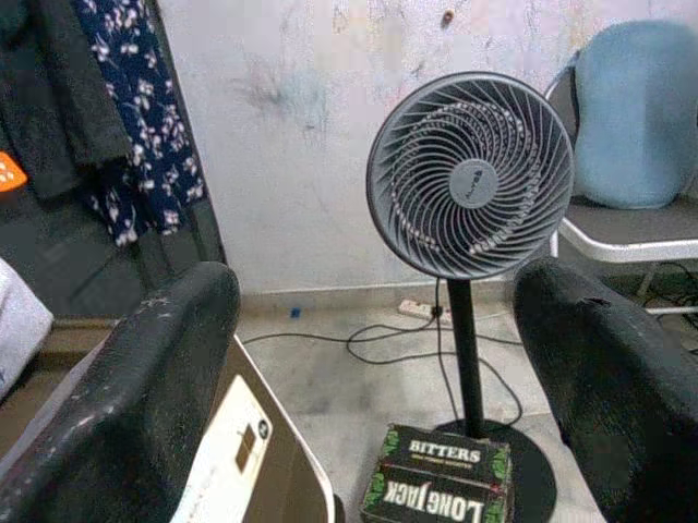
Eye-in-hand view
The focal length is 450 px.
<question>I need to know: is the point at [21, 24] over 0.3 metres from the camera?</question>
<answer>Yes.</answer>
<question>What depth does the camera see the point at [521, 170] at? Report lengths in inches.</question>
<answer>It's roughly 22 inches from the lens.</answer>
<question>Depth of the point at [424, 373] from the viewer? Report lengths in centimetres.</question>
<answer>Roughly 117 centimetres from the viewpoint.</answer>
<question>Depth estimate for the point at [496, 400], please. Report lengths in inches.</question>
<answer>It's roughly 41 inches from the lens.</answer>
